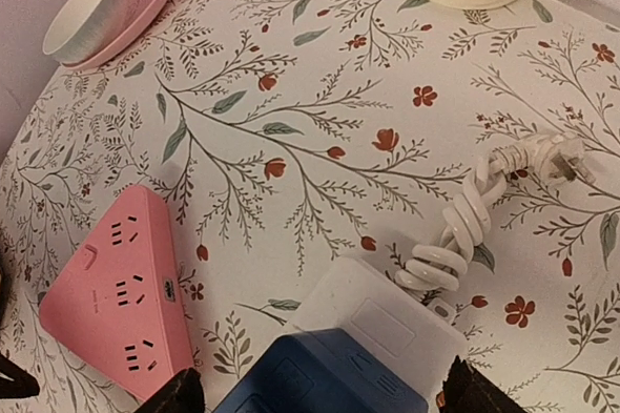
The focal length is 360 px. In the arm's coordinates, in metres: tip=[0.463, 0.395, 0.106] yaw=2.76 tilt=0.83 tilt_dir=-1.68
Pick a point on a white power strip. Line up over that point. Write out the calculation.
White power strip: at (410, 337)
Spot straight below the gripper: (328, 386)
Error right in the image ≈ 0.021 m
Error up in the image ≈ 0.012 m
Image right, in the arm's axes = (cos(yaw), sin(yaw)) = (cos(2.76), sin(2.76)) = (-0.928, 0.372)
Image up, in the arm's axes = (-sin(yaw), cos(yaw)) = (-0.372, -0.928)
Move = error right × image right + error up × image up = 0.021 × (-0.928, 0.372) + 0.012 × (-0.372, -0.928) = (-0.024, -0.003) m
New position = tip + move = (0.463, 0.395) + (-0.024, -0.003) = (0.439, 0.392) m
Length of the move = √((-0.024)² + (-0.003)²) = 0.024 m
Lined up already (within 0.02 m)? 0.024 ≥ 0.02, so no
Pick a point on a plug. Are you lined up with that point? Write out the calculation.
Plug: at (555, 157)
Spot straight below the gripper: (328, 386)
Error right in the image ≈ 0.111 m
Error up in the image ≈ 0.095 m
Image right, in the arm's axes = (cos(yaw), sin(yaw)) = (cos(2.76), sin(2.76)) = (-0.928, 0.372)
Image up, in the arm's axes = (-sin(yaw), cos(yaw)) = (-0.372, -0.928)
Move = error right × image right + error up × image up = 0.111 × (-0.928, 0.372) + 0.095 × (-0.372, -0.928) = (-0.138, -0.047) m
New position = tip + move = (0.463, 0.395) + (-0.138, -0.047) = (0.325, 0.348) m
Length of the move = √((-0.138)² + (-0.047)²) = 0.146 m
Lined up (within 0.02 m)? 0.146 ≥ 0.02, so no
